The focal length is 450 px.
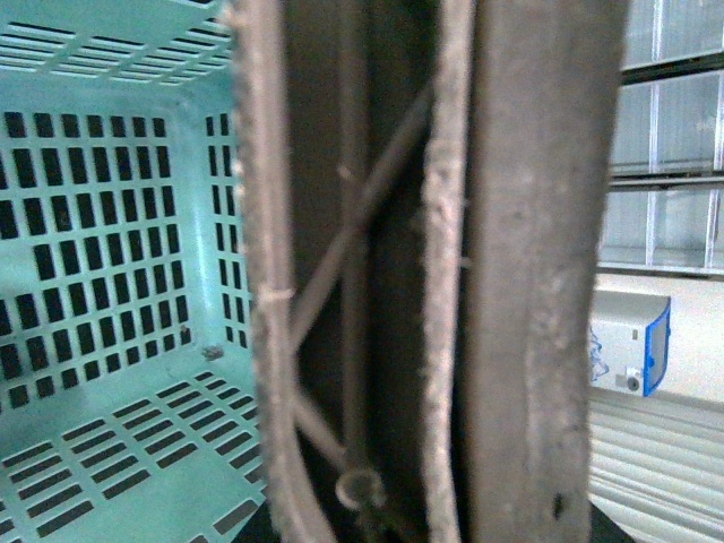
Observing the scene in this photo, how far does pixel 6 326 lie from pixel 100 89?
150mm

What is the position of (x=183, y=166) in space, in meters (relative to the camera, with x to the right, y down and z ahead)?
(-0.122, -0.075, 0.307)

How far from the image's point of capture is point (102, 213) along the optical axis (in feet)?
0.95

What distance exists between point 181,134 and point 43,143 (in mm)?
78

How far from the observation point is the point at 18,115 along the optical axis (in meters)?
0.25

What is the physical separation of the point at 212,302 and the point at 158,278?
0.04 m

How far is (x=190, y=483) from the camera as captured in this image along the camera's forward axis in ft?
0.82

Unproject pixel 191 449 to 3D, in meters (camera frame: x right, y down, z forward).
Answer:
(-0.104, 0.106, 0.275)

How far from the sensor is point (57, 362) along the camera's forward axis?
0.29 m

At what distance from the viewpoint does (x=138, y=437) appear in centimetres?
28.7

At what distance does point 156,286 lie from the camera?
327 mm

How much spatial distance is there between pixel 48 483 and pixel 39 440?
0.130 feet

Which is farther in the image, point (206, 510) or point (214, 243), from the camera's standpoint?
point (214, 243)

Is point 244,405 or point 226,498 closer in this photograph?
point 226,498

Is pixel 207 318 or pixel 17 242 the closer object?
pixel 17 242

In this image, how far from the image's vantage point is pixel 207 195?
1.020 ft

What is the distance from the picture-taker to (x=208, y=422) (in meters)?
0.30

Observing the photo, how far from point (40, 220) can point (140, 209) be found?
58 mm

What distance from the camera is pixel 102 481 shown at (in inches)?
10.06

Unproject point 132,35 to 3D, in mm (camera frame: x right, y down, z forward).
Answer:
(-104, -110, 204)

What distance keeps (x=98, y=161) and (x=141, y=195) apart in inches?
1.30
